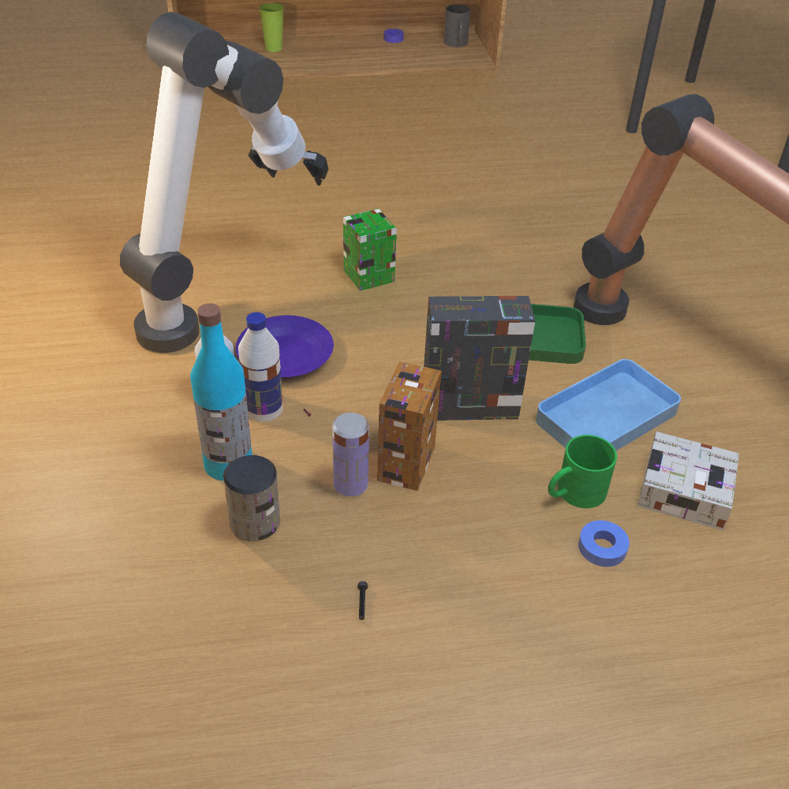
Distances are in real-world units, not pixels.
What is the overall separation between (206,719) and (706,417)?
0.943m

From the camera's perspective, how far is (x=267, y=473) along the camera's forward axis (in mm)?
1307

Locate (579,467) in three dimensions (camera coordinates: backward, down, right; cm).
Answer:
(-137.1, 10.7, 27.1)

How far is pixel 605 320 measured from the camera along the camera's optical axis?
1746mm

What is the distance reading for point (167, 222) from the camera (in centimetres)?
152.9

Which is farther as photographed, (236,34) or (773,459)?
(236,34)

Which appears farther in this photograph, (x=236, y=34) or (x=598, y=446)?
(x=236, y=34)

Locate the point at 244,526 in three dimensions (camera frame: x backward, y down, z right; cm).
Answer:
(-133.1, 18.8, -21.4)

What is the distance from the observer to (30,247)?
188.9cm

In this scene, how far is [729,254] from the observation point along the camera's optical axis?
1949 millimetres

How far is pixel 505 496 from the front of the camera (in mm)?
1435

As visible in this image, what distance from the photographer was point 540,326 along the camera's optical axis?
174.5cm

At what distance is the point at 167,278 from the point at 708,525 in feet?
3.123

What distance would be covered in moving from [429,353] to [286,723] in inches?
23.26

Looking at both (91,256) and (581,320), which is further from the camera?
(91,256)

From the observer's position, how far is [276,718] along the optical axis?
3.787 ft

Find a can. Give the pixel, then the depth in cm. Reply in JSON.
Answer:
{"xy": [252, 497], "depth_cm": 128.8}

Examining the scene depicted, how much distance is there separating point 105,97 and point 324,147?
0.621m

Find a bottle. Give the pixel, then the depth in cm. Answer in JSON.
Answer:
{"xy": [218, 398], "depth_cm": 132.4}
